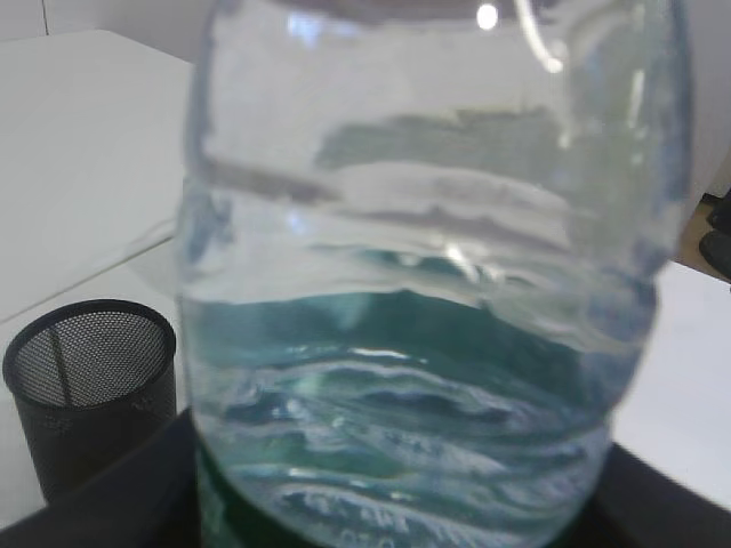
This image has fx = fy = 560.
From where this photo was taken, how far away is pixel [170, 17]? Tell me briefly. It's 1.247 metres away.
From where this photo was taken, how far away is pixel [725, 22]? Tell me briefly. It's 0.654 metres away.
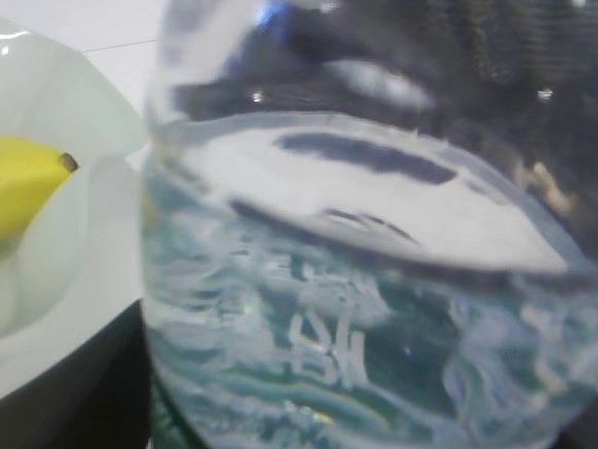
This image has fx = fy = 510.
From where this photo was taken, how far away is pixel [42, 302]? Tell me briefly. It's 0.167 metres away.
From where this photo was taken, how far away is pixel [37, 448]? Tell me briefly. It's 0.063 metres away.
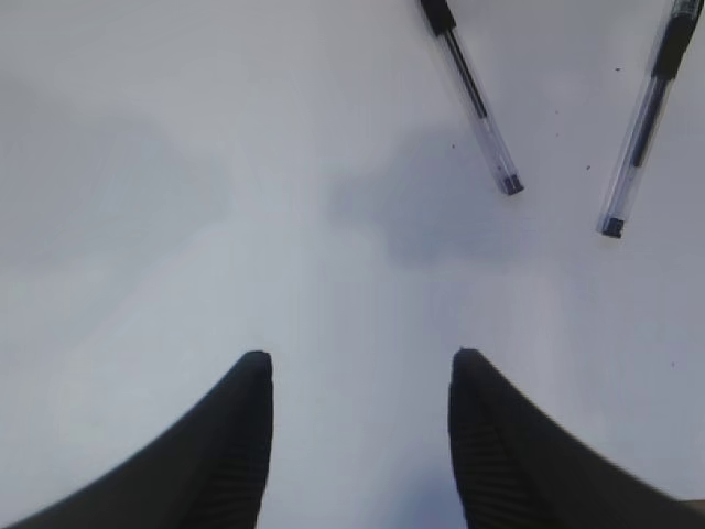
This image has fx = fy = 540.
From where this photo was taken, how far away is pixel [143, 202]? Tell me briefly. It's 0.249 metres away.
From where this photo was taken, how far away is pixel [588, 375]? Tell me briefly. It's 0.275 metres away.
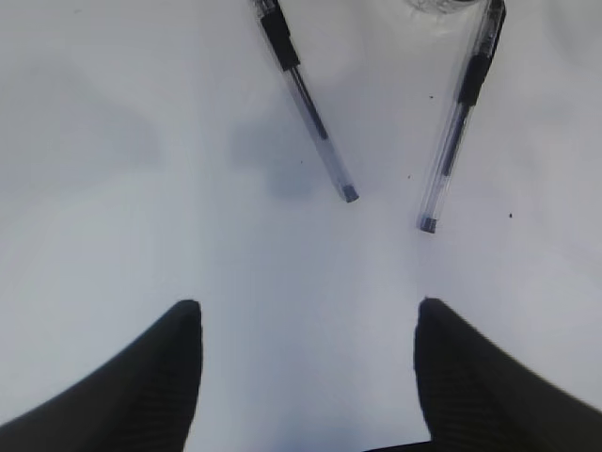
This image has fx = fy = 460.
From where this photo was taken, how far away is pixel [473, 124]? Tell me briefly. It's 0.296 metres away.
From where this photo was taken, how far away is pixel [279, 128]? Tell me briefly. It's 0.264 metres away.
